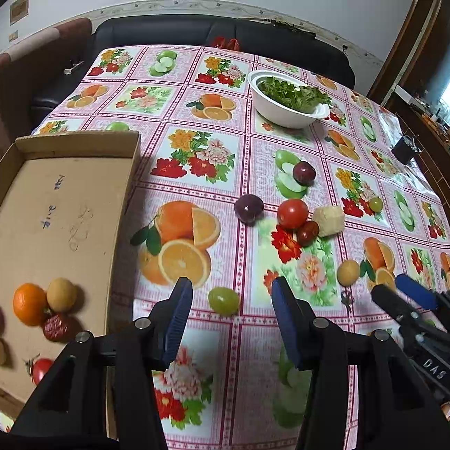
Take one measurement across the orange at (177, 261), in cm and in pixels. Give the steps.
Real size ≈ 4.7 cm
Edge pixels: (158, 259), (211, 266)
Size in the image = sqrt((211 - 158)^2 + (266 - 259)^2) = 53 px
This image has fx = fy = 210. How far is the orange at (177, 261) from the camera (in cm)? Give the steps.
Distance from the camera = focal length * real size / size in the image = 210 * 4.7 / 53 = 18.6 cm
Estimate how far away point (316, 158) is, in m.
0.294
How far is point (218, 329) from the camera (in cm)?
15.9
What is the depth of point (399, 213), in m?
0.287
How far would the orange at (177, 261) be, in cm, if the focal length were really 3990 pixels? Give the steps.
Distance from the camera = focal length * real size / size in the image = 3990 * 4.7 / 53 = 353.8 cm
